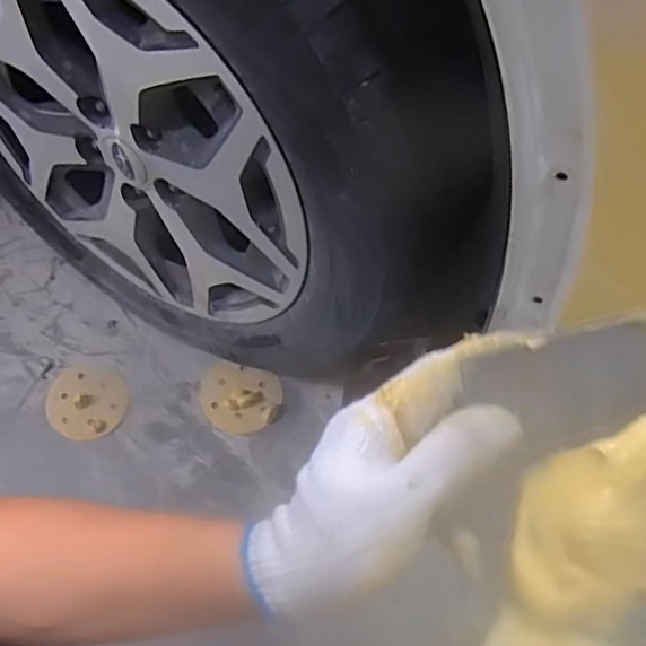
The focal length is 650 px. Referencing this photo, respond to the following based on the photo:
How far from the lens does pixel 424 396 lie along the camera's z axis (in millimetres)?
289

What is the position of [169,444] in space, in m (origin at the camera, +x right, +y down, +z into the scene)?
(-0.221, 0.175, 0.901)

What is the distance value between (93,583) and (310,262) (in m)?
0.387

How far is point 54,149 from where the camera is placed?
76.0cm

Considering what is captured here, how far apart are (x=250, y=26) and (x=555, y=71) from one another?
0.208 meters

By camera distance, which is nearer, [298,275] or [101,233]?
[298,275]

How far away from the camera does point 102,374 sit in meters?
0.944

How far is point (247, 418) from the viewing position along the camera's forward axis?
0.923 metres

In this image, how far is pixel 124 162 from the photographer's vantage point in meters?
0.708

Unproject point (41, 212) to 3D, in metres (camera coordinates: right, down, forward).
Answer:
(-0.397, -0.154, 0.891)

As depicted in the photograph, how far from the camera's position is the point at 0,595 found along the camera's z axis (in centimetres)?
32.7

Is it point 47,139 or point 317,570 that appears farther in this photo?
point 47,139

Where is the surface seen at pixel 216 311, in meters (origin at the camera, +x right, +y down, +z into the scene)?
(-0.140, -0.014, 0.832)

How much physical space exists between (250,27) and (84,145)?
353 millimetres

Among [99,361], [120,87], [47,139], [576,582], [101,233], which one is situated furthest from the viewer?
[99,361]

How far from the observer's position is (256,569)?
30.0 cm

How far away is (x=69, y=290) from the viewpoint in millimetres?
1018

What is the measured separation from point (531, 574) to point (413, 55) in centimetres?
32.9

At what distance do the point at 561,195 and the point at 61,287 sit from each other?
0.826 m

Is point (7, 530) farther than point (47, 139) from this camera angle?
No

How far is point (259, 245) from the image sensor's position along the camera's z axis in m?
0.676

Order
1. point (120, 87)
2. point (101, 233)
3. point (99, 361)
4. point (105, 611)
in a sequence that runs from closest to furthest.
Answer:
1. point (105, 611)
2. point (120, 87)
3. point (101, 233)
4. point (99, 361)
